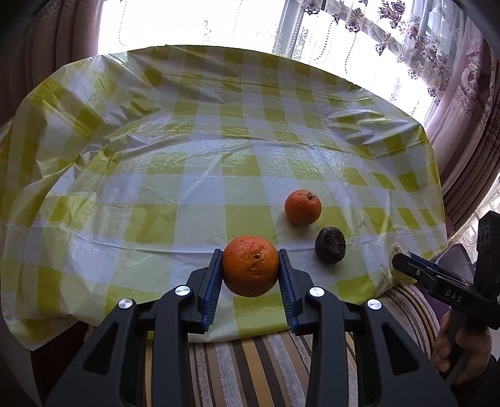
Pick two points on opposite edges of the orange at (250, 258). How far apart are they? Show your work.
Real size ≈ 3.7 cm
Endpoints: (250, 235), (250, 297)
Apparent size = 297 - 235 = 62 px
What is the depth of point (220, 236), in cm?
20.5
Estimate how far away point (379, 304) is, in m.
0.061
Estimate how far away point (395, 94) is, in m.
0.608
